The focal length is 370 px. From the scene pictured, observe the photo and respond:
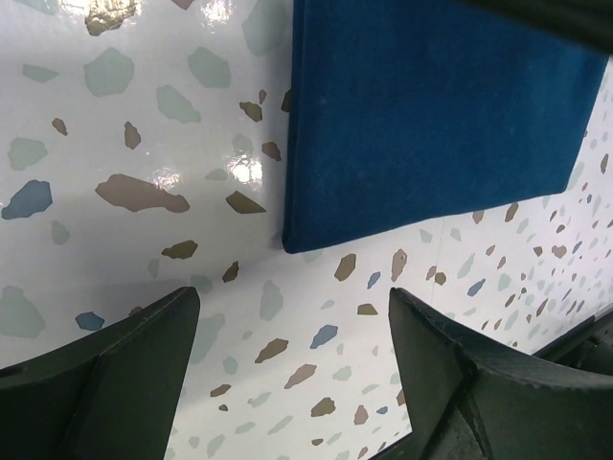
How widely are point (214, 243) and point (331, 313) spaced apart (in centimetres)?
8.3

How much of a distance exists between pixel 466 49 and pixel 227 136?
0.416ft

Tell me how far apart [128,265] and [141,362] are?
0.054 meters

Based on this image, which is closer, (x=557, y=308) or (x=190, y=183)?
(x=190, y=183)

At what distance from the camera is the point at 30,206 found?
0.116 meters

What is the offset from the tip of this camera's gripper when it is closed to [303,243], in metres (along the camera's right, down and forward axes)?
(0.004, -0.020, 0.021)

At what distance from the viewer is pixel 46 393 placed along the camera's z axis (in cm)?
6.2

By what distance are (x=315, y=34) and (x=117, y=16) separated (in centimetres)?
6.5

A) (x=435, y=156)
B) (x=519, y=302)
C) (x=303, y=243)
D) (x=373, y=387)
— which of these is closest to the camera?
(x=303, y=243)

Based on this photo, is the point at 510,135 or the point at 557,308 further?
the point at 557,308

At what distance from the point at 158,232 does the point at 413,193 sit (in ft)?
0.416

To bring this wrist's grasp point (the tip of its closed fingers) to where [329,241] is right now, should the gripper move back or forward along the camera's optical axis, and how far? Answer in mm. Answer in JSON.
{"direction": "forward", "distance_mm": 29}

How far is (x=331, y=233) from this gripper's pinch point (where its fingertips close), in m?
0.040

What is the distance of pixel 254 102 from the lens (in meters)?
0.141

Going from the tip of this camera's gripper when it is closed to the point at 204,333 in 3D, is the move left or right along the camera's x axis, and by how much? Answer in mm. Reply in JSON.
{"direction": "left", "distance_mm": 40}

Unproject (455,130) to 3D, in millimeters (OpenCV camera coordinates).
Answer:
(76, -54, 198)

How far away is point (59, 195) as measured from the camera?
0.391 ft

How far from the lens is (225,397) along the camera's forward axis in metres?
0.187

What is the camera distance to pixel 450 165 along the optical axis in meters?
0.205

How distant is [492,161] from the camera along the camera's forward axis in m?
0.225

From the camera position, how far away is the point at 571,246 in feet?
1.120

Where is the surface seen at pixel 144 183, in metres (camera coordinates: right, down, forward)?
(-0.059, -0.017, 0.131)

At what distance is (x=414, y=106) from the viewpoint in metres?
0.175

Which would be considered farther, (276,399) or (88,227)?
(276,399)

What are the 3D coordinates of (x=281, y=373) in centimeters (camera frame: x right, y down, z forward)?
(-1.7, 7.6, 20.1)

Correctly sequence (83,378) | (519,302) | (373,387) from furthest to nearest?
(519,302) → (373,387) → (83,378)
